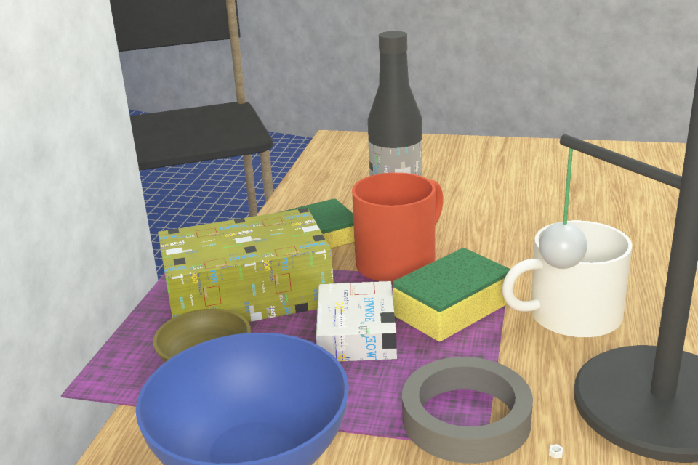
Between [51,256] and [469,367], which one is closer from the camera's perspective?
[469,367]

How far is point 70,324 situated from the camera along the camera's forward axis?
48.88 inches

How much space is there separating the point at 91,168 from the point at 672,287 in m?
0.914

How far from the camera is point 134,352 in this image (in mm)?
784

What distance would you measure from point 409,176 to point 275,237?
0.552ft

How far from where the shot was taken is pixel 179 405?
670mm

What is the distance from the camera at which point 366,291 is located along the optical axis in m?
0.805

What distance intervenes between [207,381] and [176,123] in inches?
79.21

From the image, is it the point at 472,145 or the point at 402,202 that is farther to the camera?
the point at 472,145

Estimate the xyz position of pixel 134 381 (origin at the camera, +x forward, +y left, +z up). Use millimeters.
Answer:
(745, 191, -132)

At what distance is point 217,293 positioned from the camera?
79.7 cm

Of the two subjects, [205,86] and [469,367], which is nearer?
[469,367]

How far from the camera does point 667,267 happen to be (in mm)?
881

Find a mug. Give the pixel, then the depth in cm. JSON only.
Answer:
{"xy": [395, 228], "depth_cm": 84.7}

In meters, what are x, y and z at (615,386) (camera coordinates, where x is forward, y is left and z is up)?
(0.689, -0.219, -0.126)

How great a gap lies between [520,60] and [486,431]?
266.7 centimetres

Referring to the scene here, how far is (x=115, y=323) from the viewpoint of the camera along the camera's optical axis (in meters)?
1.378

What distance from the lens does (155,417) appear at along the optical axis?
0.643 m

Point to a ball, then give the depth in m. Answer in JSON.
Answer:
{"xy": [563, 245], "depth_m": 0.690}
